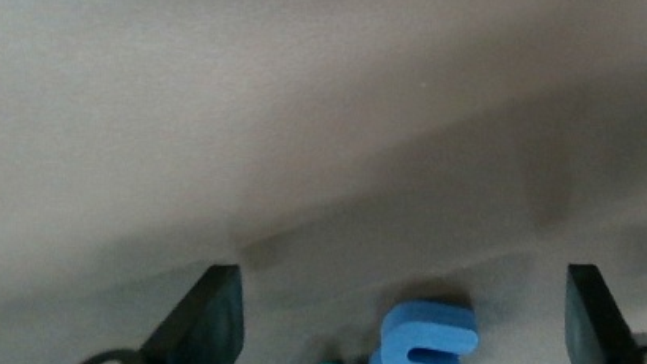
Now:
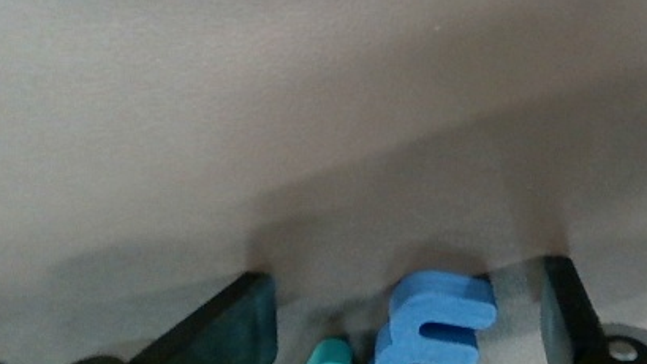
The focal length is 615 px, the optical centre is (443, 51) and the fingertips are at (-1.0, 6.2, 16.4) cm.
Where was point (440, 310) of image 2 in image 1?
[426, 336]
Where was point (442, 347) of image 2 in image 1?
out of view
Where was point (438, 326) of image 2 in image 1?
[425, 351]
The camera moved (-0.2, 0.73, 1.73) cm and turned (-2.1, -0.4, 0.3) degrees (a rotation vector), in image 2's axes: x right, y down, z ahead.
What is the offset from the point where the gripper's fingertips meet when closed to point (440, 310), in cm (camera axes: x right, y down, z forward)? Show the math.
In image 1: (426, 336)
Lens distortion: small
Without the rotation = (426, 336) rotated by (2.1, 0.4, -0.3) degrees = (432, 309)
Disparity in x = 432 − 440 = -8 px, too small to triangulate
Depth ≈ 14.1 cm
Right of the camera = (x − centre x) × depth ÷ focal length = (440 − 443) × 14.1 ÷ 615 = -0.1 cm
Down from the camera = (y − centre y) × depth ÷ focal length = (310 − 51) × 14.1 ÷ 615 = 5.9 cm
Offset = (right, down, depth) − fingertips = (-0.1, 5.9, 14.1) − (-1.0, 6.2, 16.4) = (0.9, -0.3, -2.3) cm
Would closing now pinch that exact spot? yes
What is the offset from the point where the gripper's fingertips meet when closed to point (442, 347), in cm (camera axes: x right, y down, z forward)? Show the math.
In image 1: out of view, so can't triangulate
Depth ≈ 14.5 cm
Right of the camera = (x − centre x) × depth ÷ focal length = (442 − 443) × 14.5 ÷ 615 = 0.0 cm
Down from the camera = (y − centre y) × depth ÷ focal length = (347 − 51) × 14.5 ÷ 615 = 7.0 cm
Offset = (right, down, depth) − fingertips = (0.0, 7.0, 14.5) − (-1.0, 6.2, 16.4) = (1.0, 0.8, -1.9) cm
Would closing now pinch that exact spot? yes
